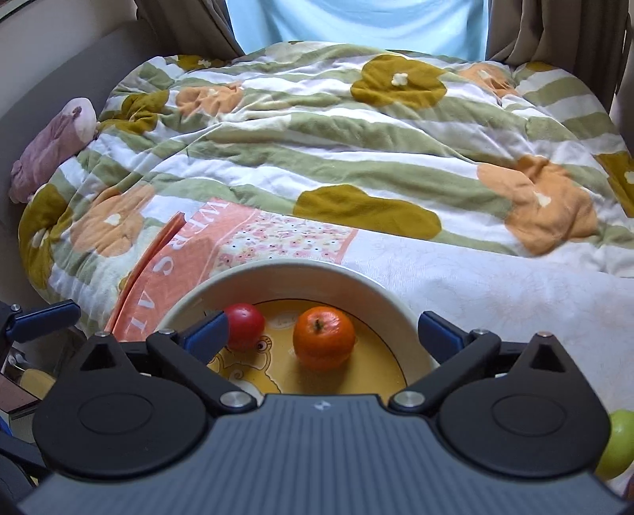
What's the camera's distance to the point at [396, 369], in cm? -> ~16.9 cm
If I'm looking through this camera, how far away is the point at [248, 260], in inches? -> ~9.6 in
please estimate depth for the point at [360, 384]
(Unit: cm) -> ~17.0 cm
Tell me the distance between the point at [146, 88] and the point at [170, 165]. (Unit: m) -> ~0.485 m
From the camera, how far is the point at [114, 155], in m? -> ~0.667 m
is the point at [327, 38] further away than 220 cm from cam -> nope
